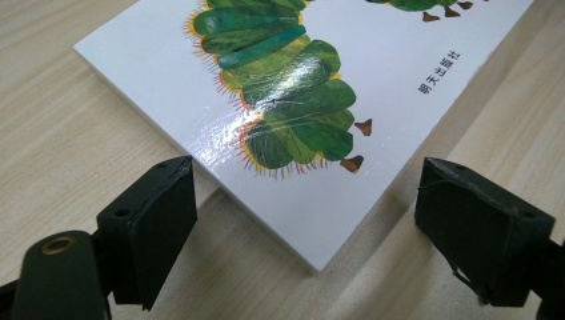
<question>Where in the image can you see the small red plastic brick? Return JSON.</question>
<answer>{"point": null}</answer>
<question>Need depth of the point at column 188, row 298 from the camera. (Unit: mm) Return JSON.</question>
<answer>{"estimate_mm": 92}</answer>
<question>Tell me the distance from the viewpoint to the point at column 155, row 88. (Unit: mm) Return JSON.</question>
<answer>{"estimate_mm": 99}</answer>
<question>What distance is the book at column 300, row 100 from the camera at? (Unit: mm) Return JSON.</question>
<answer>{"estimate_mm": 95}</answer>
